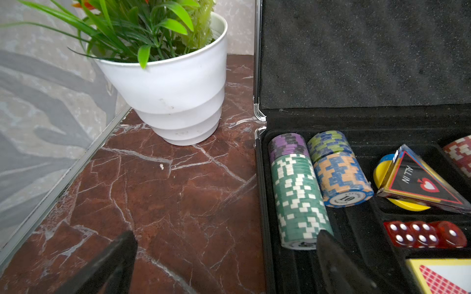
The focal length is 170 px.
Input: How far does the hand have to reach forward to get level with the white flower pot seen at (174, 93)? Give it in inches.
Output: The white flower pot seen at (174, 93) lies ahead of the gripper tips, along the gripper axis, by 3.3 inches.
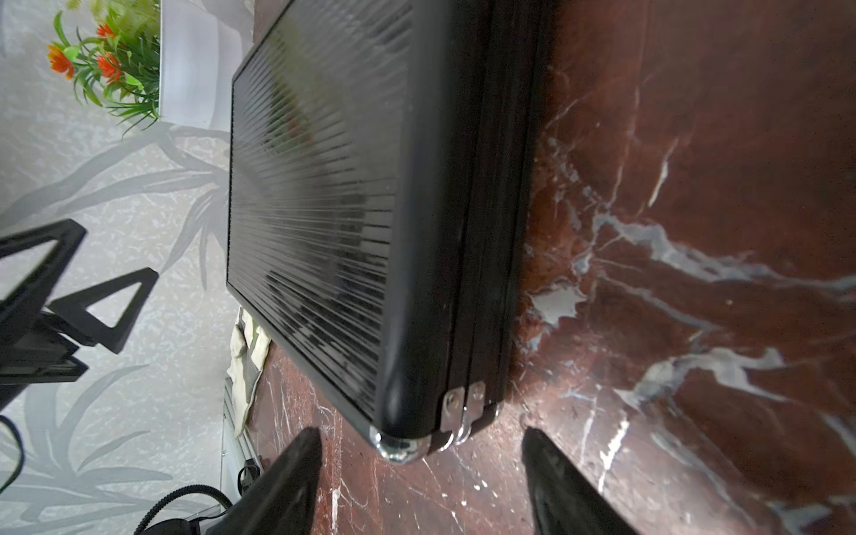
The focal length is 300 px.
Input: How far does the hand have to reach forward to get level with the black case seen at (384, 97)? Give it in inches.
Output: The black case seen at (384, 97) lies ahead of the gripper tips, along the gripper axis, by 2.2 inches.
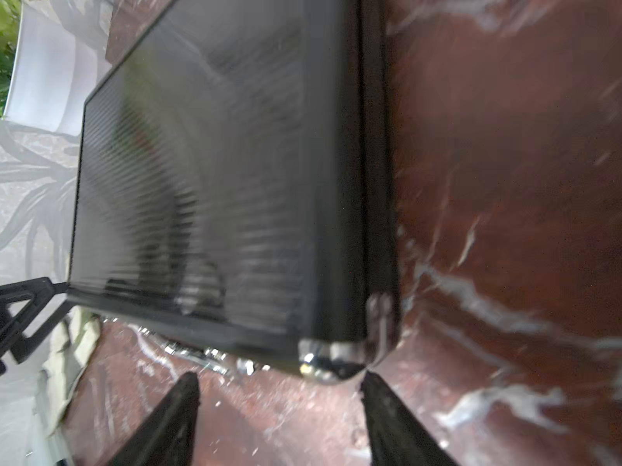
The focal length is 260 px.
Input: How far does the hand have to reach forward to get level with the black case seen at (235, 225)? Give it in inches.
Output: The black case seen at (235, 225) lies ahead of the gripper tips, along the gripper axis, by 1.4 inches.
